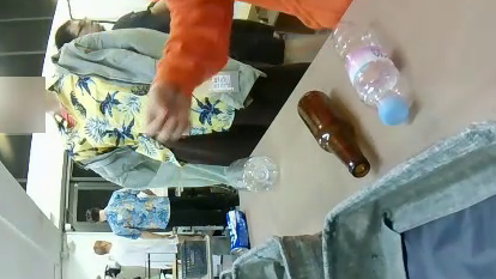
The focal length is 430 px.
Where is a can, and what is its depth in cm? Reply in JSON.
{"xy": [236, 219], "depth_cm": 122.5}
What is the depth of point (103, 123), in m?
1.265
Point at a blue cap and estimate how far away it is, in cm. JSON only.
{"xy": [393, 108], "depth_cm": 43.9}
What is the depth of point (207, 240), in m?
2.544
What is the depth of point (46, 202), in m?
4.997
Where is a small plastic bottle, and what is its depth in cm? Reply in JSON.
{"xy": [375, 76], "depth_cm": 45.9}
